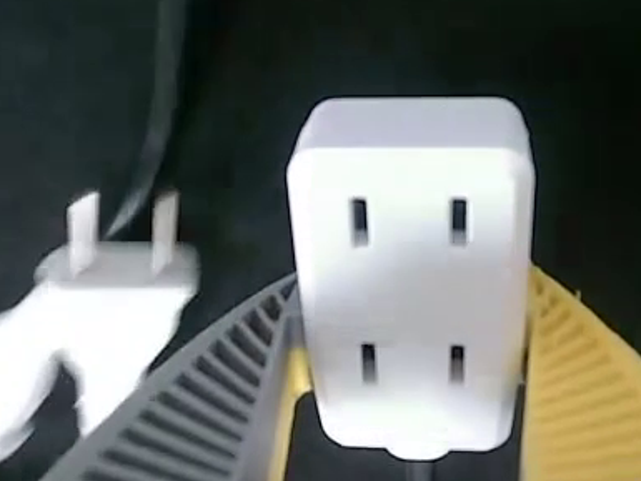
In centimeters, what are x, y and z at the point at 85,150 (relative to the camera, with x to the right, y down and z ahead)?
(-4.2, -1.6, 14.0)

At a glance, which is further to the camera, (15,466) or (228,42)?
(15,466)

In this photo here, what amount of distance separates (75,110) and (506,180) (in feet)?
0.274

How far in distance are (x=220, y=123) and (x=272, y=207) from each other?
1.7cm

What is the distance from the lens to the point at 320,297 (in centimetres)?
10.4

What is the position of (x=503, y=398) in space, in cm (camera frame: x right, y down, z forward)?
(2.6, 2.2, 10.8)

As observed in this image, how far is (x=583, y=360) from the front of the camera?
0.100 m

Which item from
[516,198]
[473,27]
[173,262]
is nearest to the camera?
[516,198]

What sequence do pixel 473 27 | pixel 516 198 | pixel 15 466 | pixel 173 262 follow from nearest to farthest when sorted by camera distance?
pixel 516 198 < pixel 473 27 < pixel 173 262 < pixel 15 466

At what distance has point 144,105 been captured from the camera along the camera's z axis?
13.5 cm

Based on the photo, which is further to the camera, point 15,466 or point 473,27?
point 15,466

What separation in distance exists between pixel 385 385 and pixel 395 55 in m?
0.053

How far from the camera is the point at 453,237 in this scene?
3.77 inches

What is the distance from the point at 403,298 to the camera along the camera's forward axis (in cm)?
10.2

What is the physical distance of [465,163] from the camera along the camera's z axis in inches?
3.57

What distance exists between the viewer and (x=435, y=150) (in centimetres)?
9.1

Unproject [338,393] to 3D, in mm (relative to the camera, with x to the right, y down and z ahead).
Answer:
(3, 22, 112)

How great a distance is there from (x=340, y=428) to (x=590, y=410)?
0.126 feet

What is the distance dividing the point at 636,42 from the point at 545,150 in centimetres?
2.2

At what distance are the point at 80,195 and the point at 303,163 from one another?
0.209 ft

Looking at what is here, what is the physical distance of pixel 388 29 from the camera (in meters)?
0.121

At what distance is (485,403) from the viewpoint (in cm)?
10.9

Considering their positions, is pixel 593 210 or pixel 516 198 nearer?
pixel 516 198
